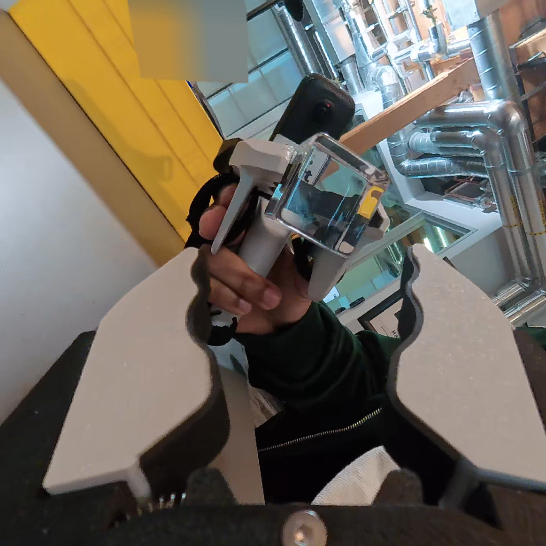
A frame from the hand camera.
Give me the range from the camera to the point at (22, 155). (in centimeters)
Close to 23.1 cm.
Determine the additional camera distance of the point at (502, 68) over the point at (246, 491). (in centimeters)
Approximately 220.2 cm.
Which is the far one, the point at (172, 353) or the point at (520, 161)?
The farther one is the point at (520, 161).
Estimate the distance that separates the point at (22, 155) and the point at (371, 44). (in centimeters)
About 485.6 cm.
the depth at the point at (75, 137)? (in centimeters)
Roughly 33.4 cm from the viewpoint.
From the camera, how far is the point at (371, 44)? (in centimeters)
419.9 cm, roughly.
